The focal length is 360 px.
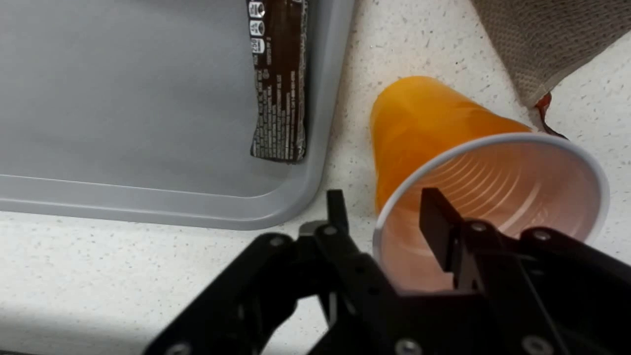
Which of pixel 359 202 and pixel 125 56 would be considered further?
pixel 359 202

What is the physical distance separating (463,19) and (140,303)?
35.6cm

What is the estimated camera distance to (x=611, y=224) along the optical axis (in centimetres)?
29.9

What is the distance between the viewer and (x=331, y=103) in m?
0.220

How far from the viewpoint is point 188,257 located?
1.022ft

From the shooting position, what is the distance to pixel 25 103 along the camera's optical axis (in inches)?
9.14

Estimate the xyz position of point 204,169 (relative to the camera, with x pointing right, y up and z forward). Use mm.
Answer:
(-82, 6, 262)

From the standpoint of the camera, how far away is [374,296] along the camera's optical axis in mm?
89

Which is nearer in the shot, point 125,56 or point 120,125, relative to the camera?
point 125,56

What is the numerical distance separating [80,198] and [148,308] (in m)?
0.136

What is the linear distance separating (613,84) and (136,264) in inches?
15.10

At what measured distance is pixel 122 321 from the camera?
0.359 m

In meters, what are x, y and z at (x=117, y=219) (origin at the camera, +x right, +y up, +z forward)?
(-0.152, -0.032, 0.274)

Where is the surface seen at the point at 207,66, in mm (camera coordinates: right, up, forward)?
(-68, 68, 222)

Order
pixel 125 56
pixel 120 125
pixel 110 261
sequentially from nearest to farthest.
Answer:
pixel 125 56 → pixel 120 125 → pixel 110 261

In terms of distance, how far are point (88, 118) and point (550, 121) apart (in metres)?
0.310

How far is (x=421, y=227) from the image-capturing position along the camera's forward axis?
0.175 metres

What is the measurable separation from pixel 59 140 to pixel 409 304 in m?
0.260

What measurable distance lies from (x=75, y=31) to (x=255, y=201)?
0.505 ft

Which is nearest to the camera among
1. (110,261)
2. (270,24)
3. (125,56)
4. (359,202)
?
(270,24)

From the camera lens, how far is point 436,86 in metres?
0.206

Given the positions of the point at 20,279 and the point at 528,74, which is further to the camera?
the point at 20,279

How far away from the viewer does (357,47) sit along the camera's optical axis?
21.7 cm
